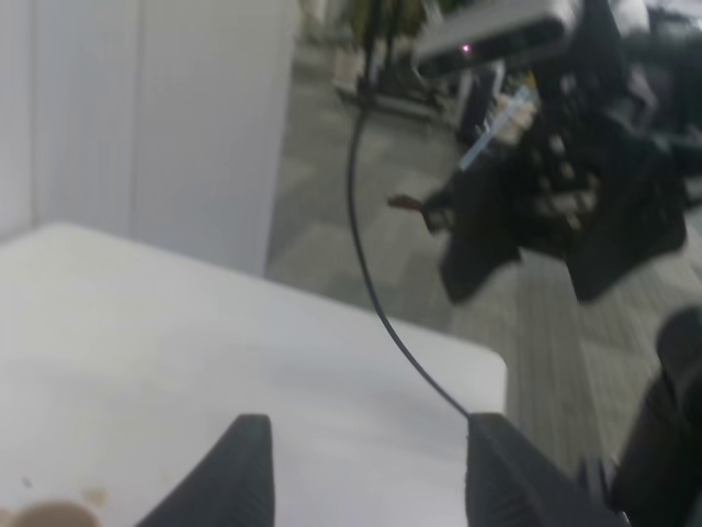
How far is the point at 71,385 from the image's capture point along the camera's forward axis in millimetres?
519

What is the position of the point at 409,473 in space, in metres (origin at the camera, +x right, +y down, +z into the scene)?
(0.042, 0.159, 0.519)

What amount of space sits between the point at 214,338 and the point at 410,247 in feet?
6.40

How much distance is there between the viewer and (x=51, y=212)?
2.719 ft

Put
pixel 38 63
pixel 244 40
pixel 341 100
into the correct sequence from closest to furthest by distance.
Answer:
1. pixel 38 63
2. pixel 244 40
3. pixel 341 100

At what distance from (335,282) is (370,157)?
4.542 feet

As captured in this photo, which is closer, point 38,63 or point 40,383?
point 40,383

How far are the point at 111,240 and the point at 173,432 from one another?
30.1 cm

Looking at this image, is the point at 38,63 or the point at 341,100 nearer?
the point at 38,63

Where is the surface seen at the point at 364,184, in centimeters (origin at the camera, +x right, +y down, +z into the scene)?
(3.9, -38.4, 302.6)

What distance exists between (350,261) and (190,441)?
1.82 metres

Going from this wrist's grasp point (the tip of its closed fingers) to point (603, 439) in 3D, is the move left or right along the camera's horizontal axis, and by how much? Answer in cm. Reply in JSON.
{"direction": "right", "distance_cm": 63.1}

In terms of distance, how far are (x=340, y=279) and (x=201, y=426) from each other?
1.68 meters

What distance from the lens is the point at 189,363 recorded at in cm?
57.4

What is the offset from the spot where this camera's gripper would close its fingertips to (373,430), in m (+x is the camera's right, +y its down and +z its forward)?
(0.011, 0.104, 0.429)

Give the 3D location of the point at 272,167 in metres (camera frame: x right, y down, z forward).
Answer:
(-0.183, -0.224, 1.461)

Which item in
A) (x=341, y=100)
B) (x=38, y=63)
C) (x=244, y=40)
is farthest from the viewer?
(x=341, y=100)

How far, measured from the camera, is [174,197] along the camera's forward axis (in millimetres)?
1124

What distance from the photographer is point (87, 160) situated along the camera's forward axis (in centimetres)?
86.5

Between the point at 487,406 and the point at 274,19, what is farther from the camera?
the point at 274,19

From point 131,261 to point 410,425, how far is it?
339mm

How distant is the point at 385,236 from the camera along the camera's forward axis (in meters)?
2.57

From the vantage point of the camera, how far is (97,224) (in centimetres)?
93.3

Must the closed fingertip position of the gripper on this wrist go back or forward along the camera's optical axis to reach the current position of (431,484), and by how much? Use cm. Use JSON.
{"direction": "forward", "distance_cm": 39.0}

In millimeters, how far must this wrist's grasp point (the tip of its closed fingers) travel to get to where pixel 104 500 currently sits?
372

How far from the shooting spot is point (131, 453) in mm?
472

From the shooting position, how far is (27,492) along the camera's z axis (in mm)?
425
